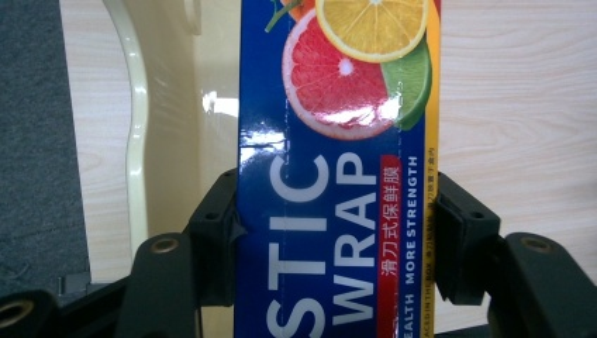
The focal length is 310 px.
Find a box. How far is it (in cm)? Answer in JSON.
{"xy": [338, 95], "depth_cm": 8.2}
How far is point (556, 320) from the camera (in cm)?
4.8
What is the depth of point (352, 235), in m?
0.081
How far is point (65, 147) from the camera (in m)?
0.968
